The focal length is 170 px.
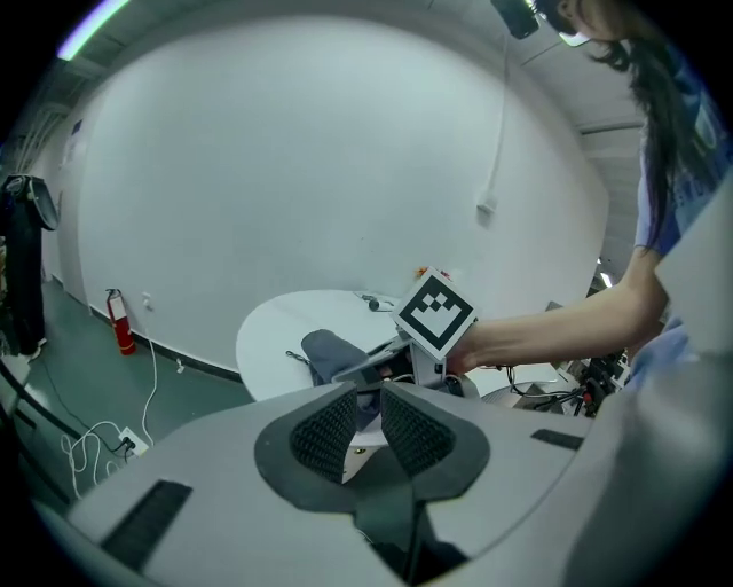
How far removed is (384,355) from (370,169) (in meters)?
0.72

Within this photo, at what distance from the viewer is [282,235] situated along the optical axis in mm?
657

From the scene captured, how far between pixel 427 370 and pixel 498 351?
84 millimetres

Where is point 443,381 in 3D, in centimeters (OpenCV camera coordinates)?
(7.5, 8.6, 15.7)

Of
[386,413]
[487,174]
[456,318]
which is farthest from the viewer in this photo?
[487,174]

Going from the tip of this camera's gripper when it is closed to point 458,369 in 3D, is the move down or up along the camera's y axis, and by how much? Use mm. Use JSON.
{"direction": "down", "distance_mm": 29}

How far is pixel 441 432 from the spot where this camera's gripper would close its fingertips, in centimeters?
5.7

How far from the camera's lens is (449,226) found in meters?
0.73

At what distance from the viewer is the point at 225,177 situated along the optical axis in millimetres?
527

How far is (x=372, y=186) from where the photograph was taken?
2.077 feet

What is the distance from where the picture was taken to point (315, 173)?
1.930 ft

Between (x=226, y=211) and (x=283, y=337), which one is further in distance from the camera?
(x=226, y=211)

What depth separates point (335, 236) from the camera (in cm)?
68.7

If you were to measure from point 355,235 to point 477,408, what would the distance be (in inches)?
27.90

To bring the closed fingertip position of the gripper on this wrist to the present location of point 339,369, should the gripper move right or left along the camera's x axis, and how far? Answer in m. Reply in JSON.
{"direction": "left", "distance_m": 0.048}

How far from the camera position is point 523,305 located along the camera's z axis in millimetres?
965

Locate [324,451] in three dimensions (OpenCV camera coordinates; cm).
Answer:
(-2.3, 8.0, 7.0)

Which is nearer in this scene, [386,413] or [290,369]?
[386,413]

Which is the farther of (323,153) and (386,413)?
(323,153)

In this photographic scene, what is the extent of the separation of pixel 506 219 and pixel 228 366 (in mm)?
1810

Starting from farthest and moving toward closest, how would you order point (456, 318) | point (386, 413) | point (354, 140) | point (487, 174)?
point (487, 174), point (354, 140), point (456, 318), point (386, 413)

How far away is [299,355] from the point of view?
12.26 inches

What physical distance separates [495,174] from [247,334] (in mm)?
1174

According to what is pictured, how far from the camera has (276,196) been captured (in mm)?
598

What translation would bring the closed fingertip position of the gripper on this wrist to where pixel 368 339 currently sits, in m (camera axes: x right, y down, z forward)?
(-0.010, 0.059, 0.323)

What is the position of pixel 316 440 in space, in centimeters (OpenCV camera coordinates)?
(-2.5, 6.8, 6.5)

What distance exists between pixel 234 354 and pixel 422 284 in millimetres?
1115
